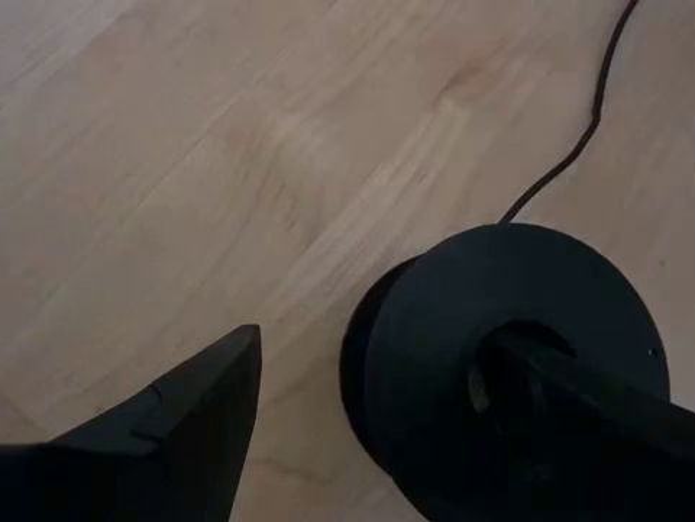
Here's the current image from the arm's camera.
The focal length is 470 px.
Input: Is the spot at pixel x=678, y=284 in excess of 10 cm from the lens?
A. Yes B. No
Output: A
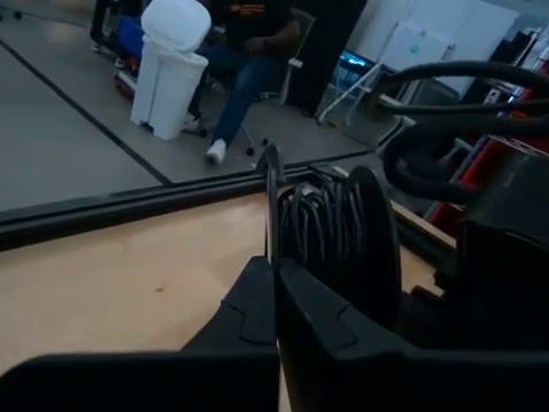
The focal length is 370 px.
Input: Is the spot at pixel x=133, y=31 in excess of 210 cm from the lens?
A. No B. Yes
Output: B
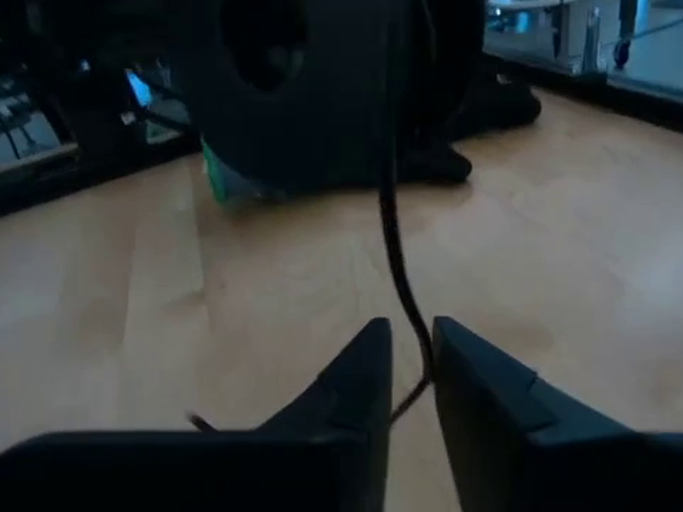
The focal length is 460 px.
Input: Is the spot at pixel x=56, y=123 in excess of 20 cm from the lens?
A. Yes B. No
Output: A
